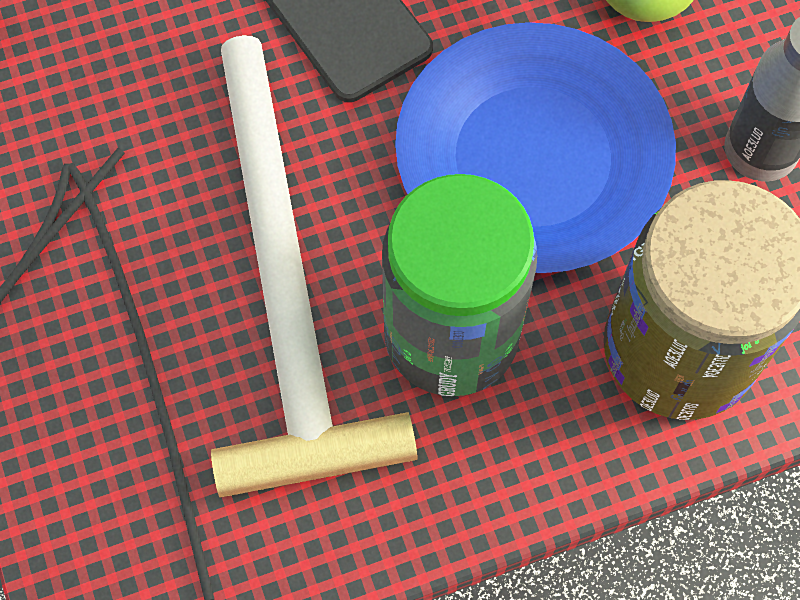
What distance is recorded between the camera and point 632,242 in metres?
0.854

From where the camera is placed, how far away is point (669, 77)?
895 mm

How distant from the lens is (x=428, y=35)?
0.897 meters

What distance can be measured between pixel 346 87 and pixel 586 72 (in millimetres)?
147

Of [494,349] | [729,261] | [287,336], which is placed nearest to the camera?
[729,261]

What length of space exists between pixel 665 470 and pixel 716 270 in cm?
15.1

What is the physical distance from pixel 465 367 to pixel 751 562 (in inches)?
36.51

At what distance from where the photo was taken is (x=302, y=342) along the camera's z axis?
31.70 inches

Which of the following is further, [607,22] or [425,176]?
[607,22]

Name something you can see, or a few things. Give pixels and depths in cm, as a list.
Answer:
- plate (545, 134): 87.6 cm

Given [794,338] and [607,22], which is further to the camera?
[607,22]

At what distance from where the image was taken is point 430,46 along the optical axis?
0.893 meters

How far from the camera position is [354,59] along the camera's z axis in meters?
0.890

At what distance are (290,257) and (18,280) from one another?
0.163 m

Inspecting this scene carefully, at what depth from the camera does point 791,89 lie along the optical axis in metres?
0.779

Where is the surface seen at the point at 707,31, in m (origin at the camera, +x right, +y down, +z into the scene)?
(0.193, -0.169, 0.907)

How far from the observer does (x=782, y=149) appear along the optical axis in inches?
32.65

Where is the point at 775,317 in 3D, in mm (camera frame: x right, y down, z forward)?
(180, 8, 691)
